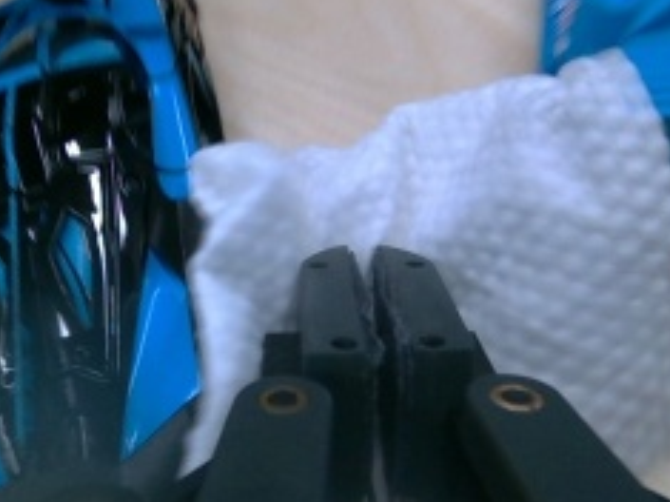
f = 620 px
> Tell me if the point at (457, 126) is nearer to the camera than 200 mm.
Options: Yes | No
Yes
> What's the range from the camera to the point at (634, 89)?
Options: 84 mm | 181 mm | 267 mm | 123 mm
84 mm
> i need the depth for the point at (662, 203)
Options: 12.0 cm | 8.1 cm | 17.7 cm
8.1 cm
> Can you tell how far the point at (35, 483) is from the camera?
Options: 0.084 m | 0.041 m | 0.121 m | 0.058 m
0.084 m
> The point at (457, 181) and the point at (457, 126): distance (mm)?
9 mm
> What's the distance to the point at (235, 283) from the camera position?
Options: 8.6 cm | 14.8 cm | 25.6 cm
8.6 cm
